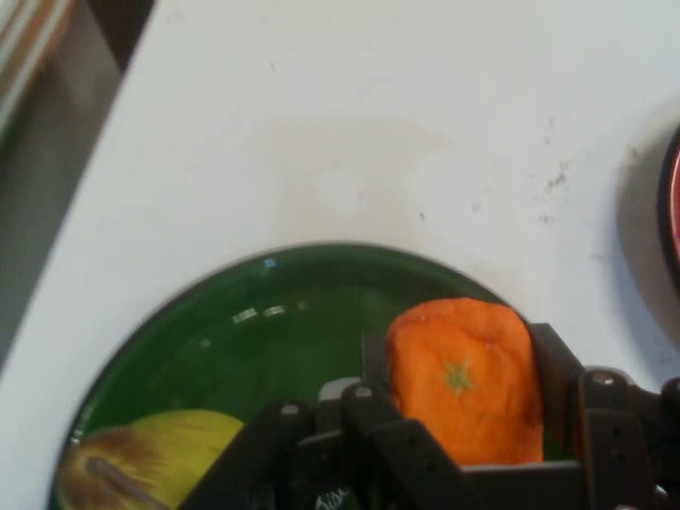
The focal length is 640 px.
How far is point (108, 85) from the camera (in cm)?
75.1
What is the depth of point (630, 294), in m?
0.318
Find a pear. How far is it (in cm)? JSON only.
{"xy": [145, 464], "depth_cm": 20.7}
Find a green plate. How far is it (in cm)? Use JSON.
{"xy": [270, 328], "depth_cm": 30.7}
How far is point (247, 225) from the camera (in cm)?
34.6
